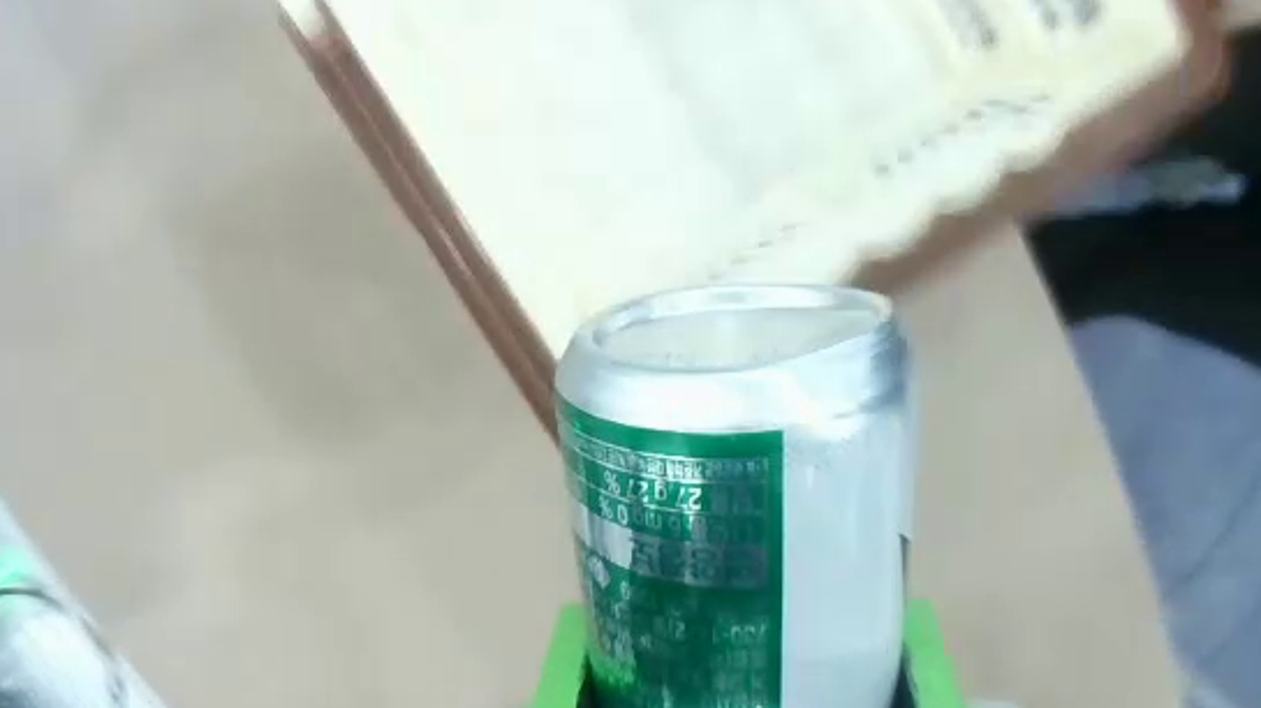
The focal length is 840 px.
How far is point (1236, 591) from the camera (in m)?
1.621
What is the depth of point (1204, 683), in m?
1.678
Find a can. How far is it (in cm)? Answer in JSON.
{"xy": [734, 419], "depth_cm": 9.6}
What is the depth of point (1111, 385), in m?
1.436
